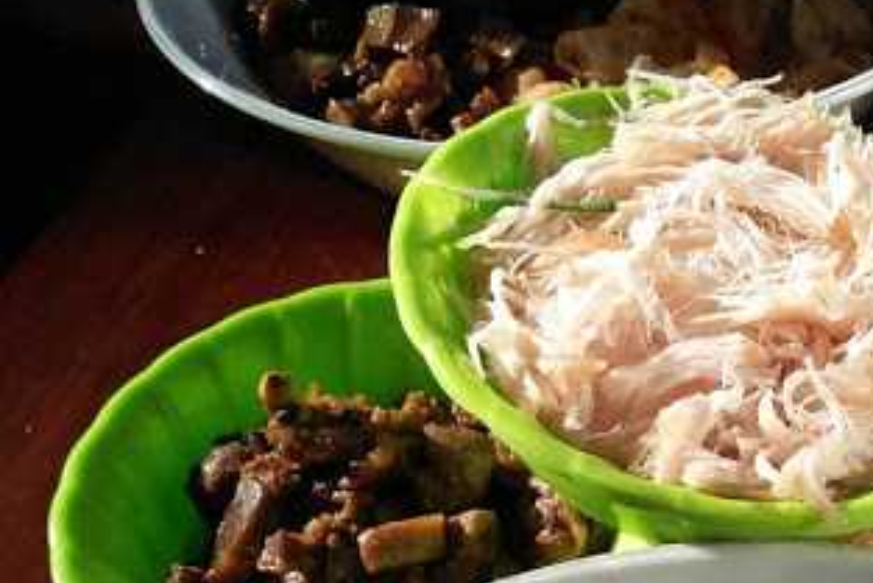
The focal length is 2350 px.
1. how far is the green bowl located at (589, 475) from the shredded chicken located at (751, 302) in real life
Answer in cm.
~3.9 cm
